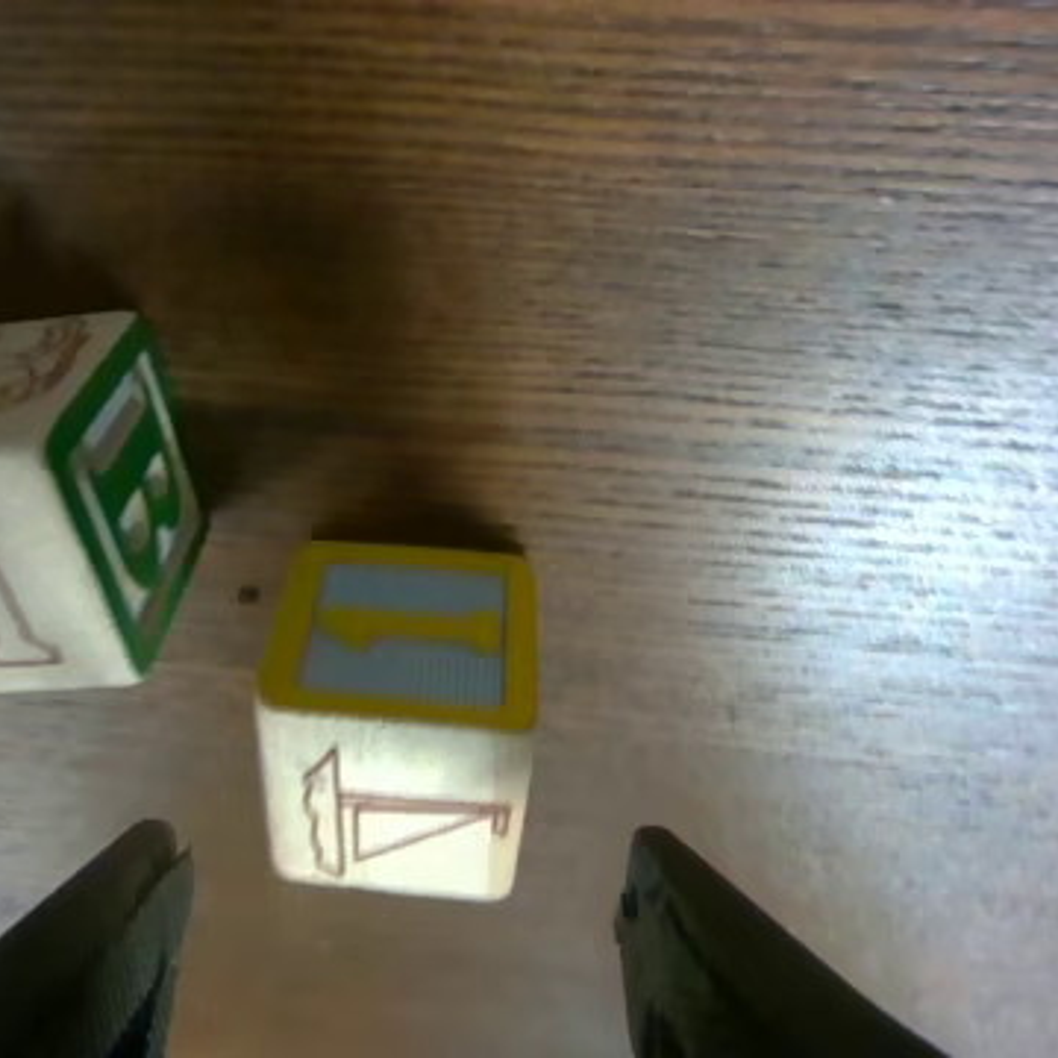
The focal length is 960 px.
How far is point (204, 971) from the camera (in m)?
0.189
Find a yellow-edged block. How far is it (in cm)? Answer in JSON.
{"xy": [395, 695], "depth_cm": 10.2}
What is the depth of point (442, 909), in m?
0.169
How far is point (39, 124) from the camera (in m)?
0.096
